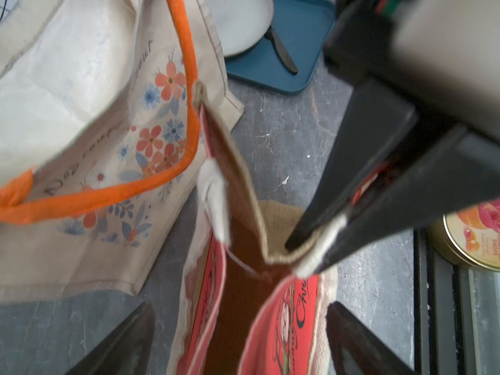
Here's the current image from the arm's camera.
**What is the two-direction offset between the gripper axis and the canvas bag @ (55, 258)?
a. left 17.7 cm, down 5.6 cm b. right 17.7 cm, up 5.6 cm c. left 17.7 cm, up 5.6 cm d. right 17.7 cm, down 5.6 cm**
a

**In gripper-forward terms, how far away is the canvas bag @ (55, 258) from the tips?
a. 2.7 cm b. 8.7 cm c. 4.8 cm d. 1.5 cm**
b

